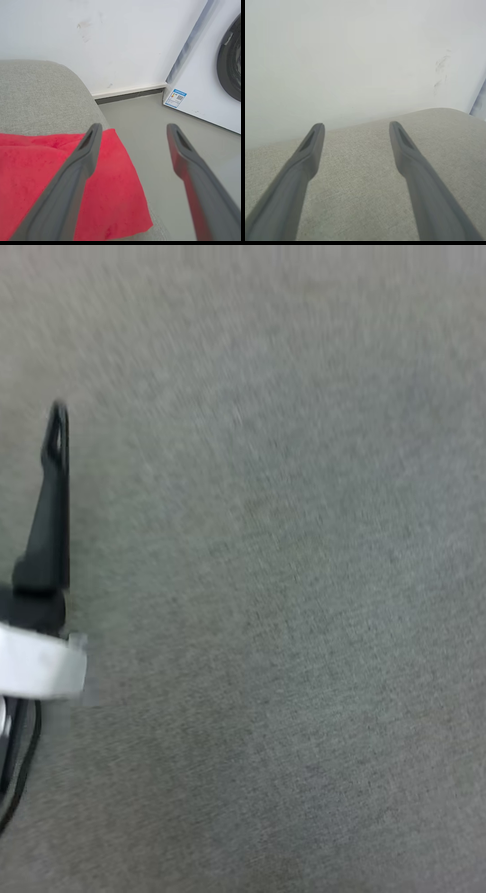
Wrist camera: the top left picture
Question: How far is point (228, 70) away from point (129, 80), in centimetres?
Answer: 44.6cm

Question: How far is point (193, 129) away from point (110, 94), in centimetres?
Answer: 51.7cm

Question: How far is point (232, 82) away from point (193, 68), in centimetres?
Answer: 18.5cm

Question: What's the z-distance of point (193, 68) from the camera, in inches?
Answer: 29.2in

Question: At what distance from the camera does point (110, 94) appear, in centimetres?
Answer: 82.4cm

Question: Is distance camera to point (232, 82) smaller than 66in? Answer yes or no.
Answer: yes

